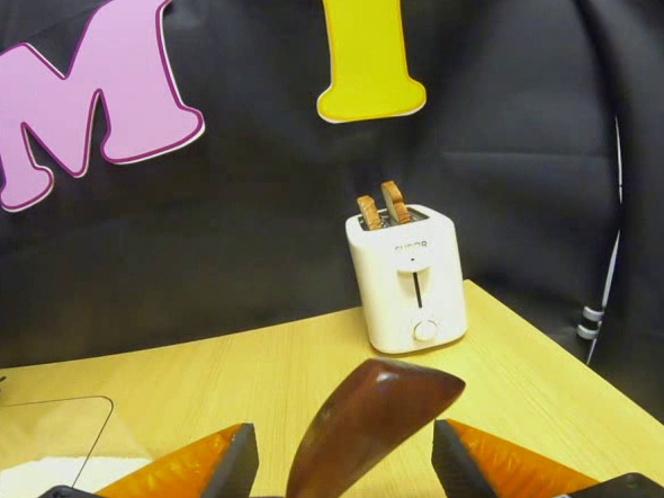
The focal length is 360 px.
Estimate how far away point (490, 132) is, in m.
0.452
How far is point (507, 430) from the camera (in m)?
0.262
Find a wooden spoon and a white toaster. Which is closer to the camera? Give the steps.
Wooden spoon: at (358, 444), depth ≈ 8.4 cm
White toaster: at (407, 277), depth ≈ 38.6 cm
Compare the depths: 8.4 < 38.6
Closer to the camera: wooden spoon
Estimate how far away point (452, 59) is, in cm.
40.4
